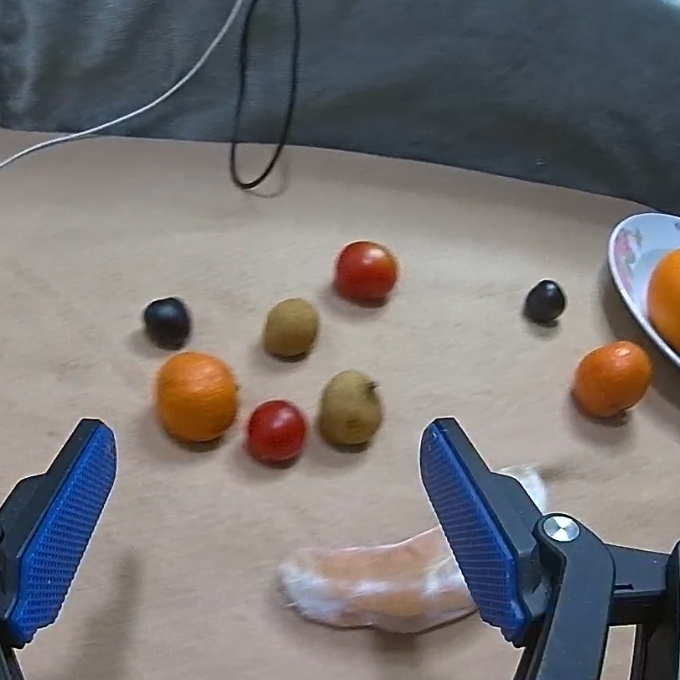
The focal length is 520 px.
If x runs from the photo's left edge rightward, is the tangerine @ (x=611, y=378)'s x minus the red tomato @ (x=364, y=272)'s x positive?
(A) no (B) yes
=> B
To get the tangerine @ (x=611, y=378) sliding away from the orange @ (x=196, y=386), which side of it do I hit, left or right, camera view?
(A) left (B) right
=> A
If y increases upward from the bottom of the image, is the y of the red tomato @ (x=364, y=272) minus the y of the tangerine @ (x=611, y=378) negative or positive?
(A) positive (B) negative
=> A
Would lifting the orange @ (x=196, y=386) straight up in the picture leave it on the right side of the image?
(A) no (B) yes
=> A
